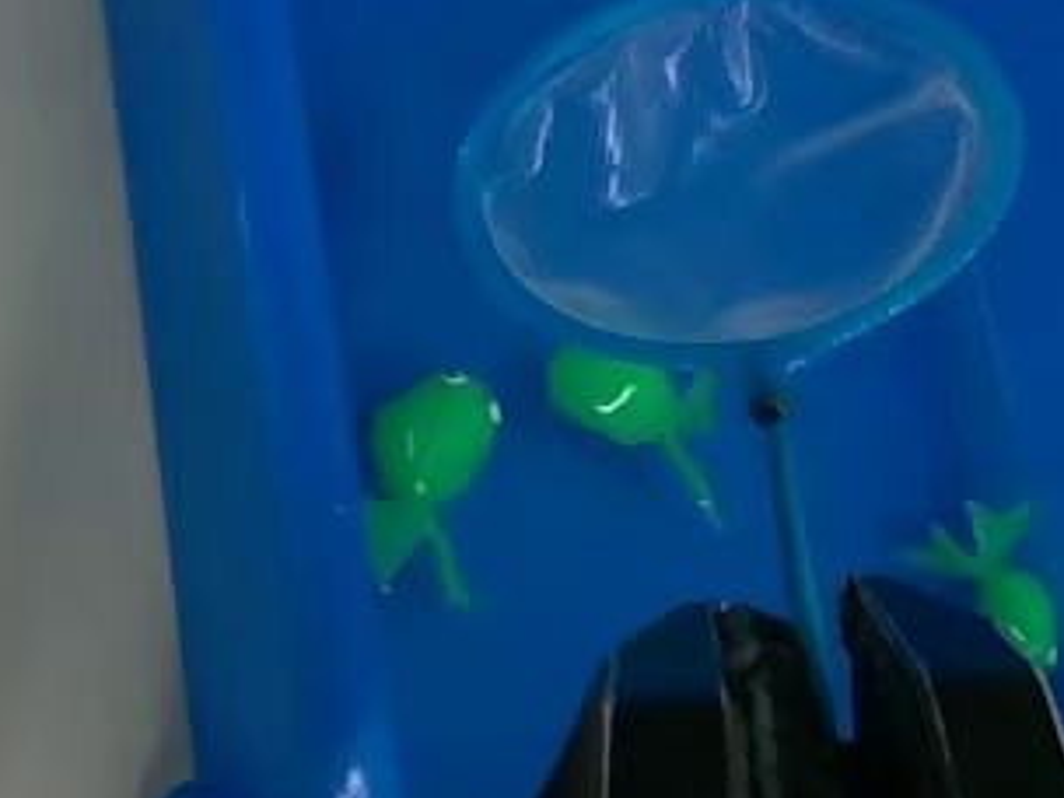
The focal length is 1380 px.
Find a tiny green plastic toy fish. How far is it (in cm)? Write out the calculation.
Pixel: (421, 453)
Endpoints: (410, 563), (445, 377)
Apparent size = sqrt((445 - 410)^2 + (563 - 377)^2) = 189 px
Physical size ≈ 3.2 cm
Depth = focal length * physical size / apparent size = 1380 * 3.2 / 189 = 23.4 cm
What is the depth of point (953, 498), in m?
0.296
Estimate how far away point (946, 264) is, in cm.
18.7
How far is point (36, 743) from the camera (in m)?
0.194
